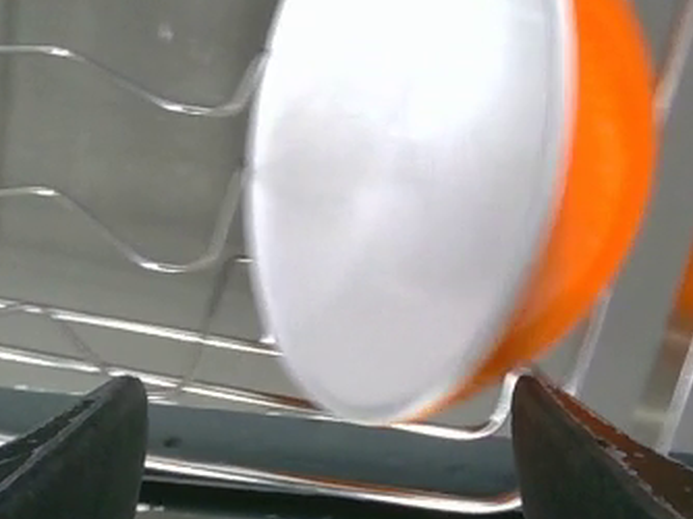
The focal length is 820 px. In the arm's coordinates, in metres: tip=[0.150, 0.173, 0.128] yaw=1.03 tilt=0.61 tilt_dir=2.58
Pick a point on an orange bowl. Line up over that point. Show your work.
Orange bowl: pixel (453, 133)
Spot straight below the gripper: (327, 346)
Offset right in the picture ≈ 0.022 m
Offset up in the picture ≈ 0.046 m
Picture right, in the arm's axes = (cos(yaw), sin(yaw)) = (cos(1.03), sin(1.03)) = (0.515, 0.857)
Picture up, in the arm's axes = (-sin(yaw), cos(yaw)) = (-0.857, 0.515)
Move = offset right × picture right + offset up × picture up = 0.022 × (0.515, 0.857) + 0.046 × (-0.857, 0.515) = (-0.028, 0.043) m
New position = tip + move = (0.150, 0.173) + (-0.028, 0.043) = (0.122, 0.216) m
Length of the move = √((-0.028)² + 0.043²) = 0.051 m
Lined up to begin with (within 0.02 m)? 0.051 ≥ 0.02, so no
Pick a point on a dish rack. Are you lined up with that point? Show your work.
Dish rack: pixel (181, 106)
Spot straight below the gripper: (327, 346)
Offset right in the picture ≈ -0.045 m
Offset up in the picture ≈ 0.045 m
Picture right, in the arm's axes = (cos(yaw), sin(yaw)) = (cos(1.03), sin(1.03)) = (0.515, 0.857)
Picture up, in the arm's axes = (-sin(yaw), cos(yaw)) = (-0.857, 0.515)
Move = offset right × picture right + offset up × picture up = -0.045 × (0.515, 0.857) + 0.045 × (-0.857, 0.515) = (-0.062, -0.015) m
New position = tip + move = (0.150, 0.173) + (-0.062, -0.015) = (0.088, 0.158) m
Length of the move = √((-0.062)² + (-0.015)²) = 0.064 m
Lined up (within 0.02 m)? 0.064 ≥ 0.02, so no
